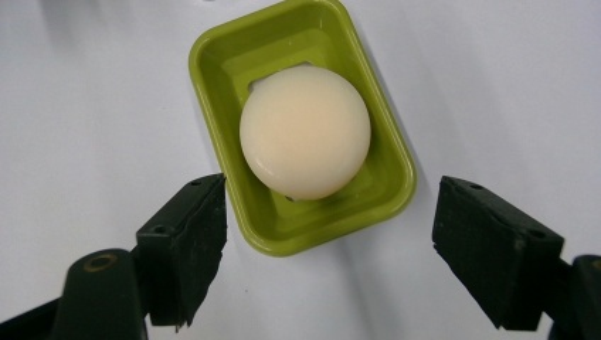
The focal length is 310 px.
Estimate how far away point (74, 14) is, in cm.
22.7
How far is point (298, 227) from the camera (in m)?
0.168
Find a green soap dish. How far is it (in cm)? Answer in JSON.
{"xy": [299, 31], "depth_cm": 18.5}
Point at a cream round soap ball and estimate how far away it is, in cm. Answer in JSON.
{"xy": [305, 131], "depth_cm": 14.5}
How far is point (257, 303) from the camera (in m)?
0.184
